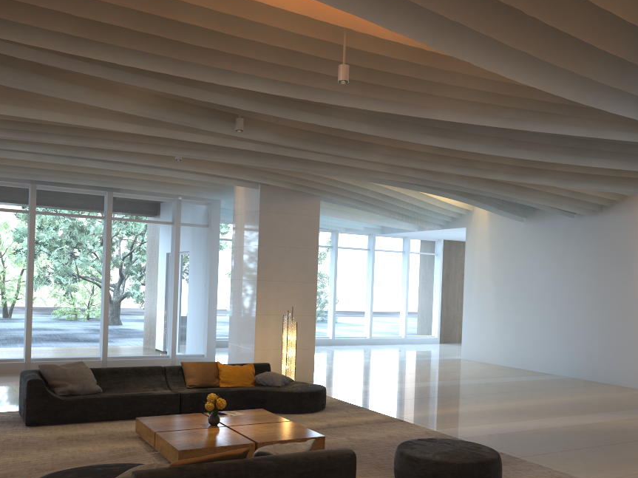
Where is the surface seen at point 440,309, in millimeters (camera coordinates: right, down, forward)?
(4103, 2364, 21900)

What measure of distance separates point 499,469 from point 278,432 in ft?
7.90

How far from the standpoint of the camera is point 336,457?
479cm

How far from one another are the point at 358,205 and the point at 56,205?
5.93 metres

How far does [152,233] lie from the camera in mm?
13559

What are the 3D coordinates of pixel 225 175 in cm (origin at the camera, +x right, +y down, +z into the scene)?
(-147, -100, 1050)

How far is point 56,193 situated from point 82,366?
202 inches

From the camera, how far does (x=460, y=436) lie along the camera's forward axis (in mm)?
8012

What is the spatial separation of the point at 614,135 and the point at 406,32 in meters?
3.68

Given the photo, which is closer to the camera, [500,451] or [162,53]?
[162,53]

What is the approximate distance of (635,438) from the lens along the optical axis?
8.27 m

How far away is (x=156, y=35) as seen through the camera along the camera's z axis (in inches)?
199

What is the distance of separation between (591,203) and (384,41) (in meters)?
9.26

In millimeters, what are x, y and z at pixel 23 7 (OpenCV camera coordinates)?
(-2055, -1606, 4714)

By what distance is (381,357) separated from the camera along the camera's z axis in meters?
16.8

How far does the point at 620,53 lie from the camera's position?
511 centimetres

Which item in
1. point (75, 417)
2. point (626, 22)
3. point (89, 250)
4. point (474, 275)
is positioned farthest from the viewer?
point (474, 275)

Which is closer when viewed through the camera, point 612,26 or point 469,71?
point 612,26

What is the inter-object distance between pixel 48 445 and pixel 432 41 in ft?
18.4

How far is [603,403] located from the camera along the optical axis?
10.9m

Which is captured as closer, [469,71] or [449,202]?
[469,71]

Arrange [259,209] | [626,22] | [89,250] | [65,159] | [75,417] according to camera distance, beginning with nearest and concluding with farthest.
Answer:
[626,22] → [75,417] → [65,159] → [259,209] → [89,250]

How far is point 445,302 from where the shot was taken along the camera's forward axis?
2200 centimetres
